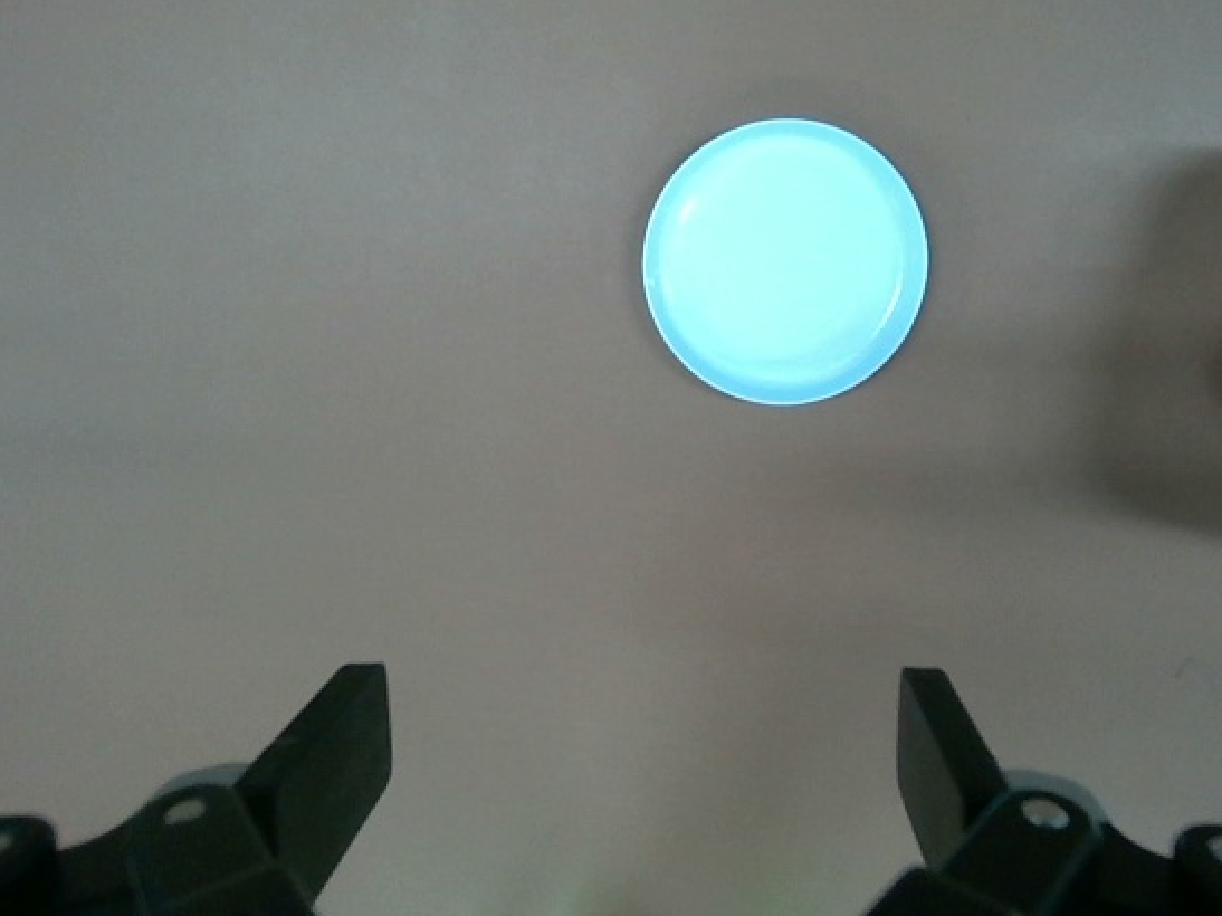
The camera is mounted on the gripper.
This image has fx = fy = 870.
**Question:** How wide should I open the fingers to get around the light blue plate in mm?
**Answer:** 185 mm

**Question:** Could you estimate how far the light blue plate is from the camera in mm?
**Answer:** 576 mm

